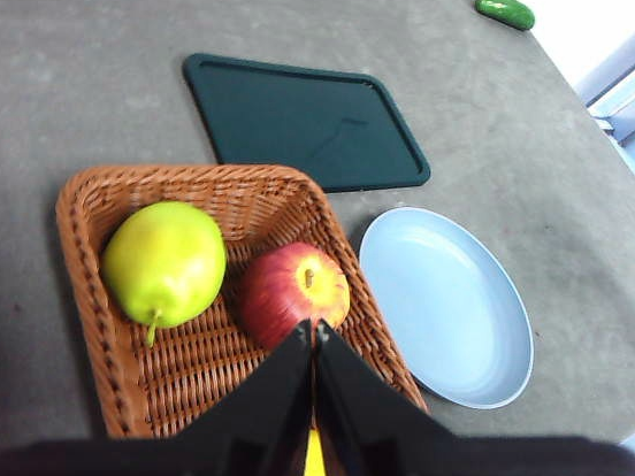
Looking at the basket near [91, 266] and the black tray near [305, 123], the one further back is the black tray.
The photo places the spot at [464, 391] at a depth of 47.3 cm.
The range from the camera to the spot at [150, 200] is 35.5 cm.
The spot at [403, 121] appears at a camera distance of 64.8 cm.
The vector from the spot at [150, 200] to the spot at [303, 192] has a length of 12.1 cm.
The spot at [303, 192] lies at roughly 41.8 cm from the camera.
